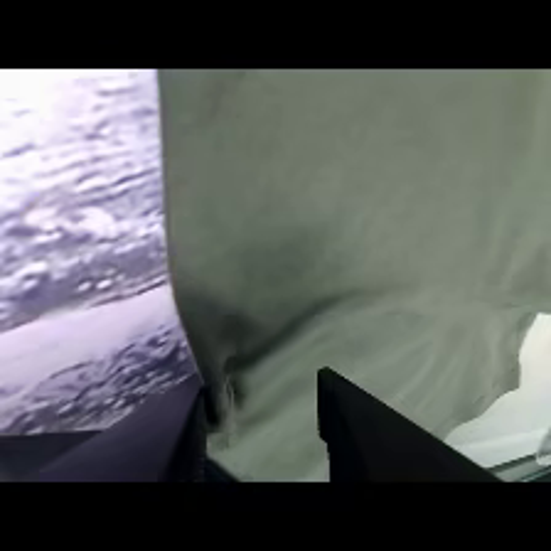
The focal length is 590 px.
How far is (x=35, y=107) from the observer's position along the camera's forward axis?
0.372 feet

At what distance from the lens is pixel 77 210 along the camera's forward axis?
0.131 meters

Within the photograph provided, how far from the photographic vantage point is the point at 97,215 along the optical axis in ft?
0.442

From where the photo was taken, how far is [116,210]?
13.7 cm

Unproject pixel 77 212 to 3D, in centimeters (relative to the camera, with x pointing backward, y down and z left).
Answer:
(-13.1, -1.6, 4.0)

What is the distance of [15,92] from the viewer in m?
0.110

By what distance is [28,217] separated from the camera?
12.5 centimetres

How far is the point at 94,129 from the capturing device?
0.123 m

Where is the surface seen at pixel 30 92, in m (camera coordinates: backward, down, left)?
(-0.112, -0.036, 0.043)

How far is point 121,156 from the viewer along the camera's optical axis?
0.130 meters

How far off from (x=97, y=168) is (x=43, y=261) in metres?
0.025

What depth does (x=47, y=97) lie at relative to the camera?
11.4 centimetres

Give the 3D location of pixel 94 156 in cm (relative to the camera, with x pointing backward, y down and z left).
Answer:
(-12.6, -2.7, 3.5)
